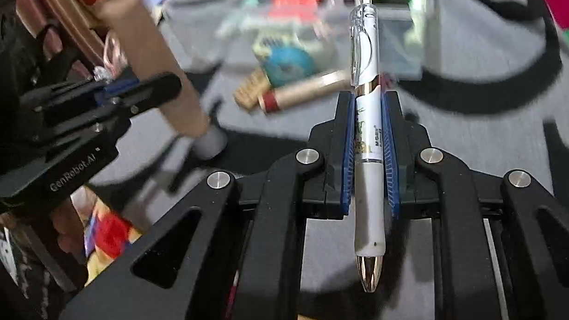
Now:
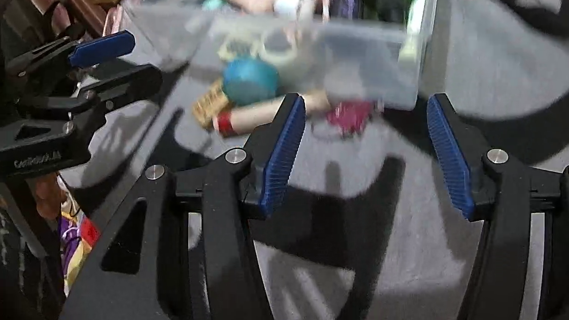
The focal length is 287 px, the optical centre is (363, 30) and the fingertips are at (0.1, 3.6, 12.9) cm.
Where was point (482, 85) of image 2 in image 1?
[468, 59]
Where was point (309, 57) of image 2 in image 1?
[333, 45]
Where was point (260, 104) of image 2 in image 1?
[300, 82]
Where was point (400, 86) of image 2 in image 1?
[409, 59]
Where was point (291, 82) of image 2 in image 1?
[322, 64]
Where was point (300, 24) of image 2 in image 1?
[324, 20]
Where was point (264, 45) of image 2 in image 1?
[296, 36]
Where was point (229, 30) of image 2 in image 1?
[260, 30]
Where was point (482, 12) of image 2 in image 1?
[464, 7]
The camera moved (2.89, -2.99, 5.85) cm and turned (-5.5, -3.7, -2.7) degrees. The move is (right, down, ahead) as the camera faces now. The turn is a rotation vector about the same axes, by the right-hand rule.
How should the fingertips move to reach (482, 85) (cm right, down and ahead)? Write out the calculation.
In image 1: (468, 59)
Lens distortion: small
Without the rotation = (468, 59) rotated by (5.5, 3.7, 2.7) degrees = (488, 37)
Disparity in y = 37 − 85 = -48 px
Pixels from centre = 37 − 30 = 7 px
Depth = (focal length × move down − pixels from centre × move ahead) ÷ disparity = (287 × (-2.99) − 7 × 5.85) ÷ (-48) = (-858.13 − 40.95) ÷ (-48) = -899.08 ÷ (-48) = 18.7 cm
Right of the camera ≈ 8.4 cm
Down from the camera ≈ 3.9 cm
From the fingertips = (right, down, depth) − fingertips = (8.4, 3.9, 18.7) − (0.1, 3.6, 12.9) = (8.3, 0.3, 5.8) cm
Between the fingers? no
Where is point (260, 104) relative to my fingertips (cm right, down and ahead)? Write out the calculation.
In image 1: (300, 82)
Lens distortion: too large to triangulate
Depth by eye ≈ 17.7 cm
Right of the camera ≈ -6.8 cm
Down from the camera ≈ 4.9 cm
From the fingertips = (right, down, depth) − fingertips = (-6.8, 4.9, 17.7) − (0.1, 3.6, 12.9) = (-6.9, 1.3, 4.8) cm
Between the fingers? no
